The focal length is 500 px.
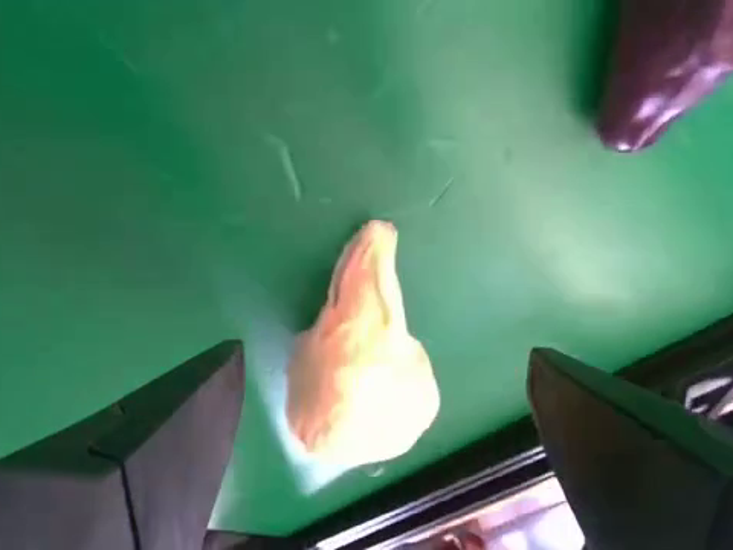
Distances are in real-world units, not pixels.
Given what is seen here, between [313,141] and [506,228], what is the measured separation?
62 millimetres

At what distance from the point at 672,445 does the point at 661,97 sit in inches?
2.56

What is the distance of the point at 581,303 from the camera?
17.7cm

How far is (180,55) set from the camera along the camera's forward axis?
8.1 centimetres

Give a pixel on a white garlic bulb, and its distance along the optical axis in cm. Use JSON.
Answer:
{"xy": [359, 359], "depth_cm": 12.2}

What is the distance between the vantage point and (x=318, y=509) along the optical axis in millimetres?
268

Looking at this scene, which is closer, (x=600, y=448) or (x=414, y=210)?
(x=600, y=448)

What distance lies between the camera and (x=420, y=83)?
3.81 inches

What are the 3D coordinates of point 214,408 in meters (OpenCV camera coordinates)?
(-0.027, 0.023, 0.085)

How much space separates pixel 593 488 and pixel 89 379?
0.127 meters

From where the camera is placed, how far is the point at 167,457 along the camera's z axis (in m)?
0.067

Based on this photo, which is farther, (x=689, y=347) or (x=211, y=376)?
(x=689, y=347)

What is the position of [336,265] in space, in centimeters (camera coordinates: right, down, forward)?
(-0.8, -0.3, 12.8)

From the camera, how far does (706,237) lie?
16.5 cm

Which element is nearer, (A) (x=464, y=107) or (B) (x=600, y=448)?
(B) (x=600, y=448)

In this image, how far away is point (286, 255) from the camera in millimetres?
121

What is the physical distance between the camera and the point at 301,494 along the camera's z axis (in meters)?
0.244
